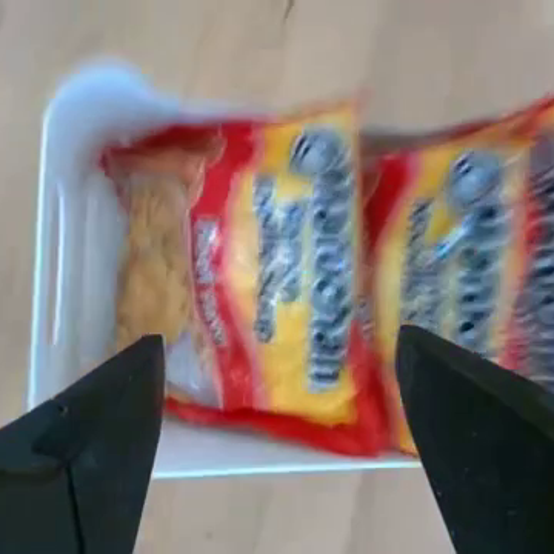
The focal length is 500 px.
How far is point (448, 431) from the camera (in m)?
0.084
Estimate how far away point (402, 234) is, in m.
0.185
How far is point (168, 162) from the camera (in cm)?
20.7
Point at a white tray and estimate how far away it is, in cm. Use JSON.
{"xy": [106, 108], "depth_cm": 24.1}
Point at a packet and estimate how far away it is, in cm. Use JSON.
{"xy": [243, 276], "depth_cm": 19.0}
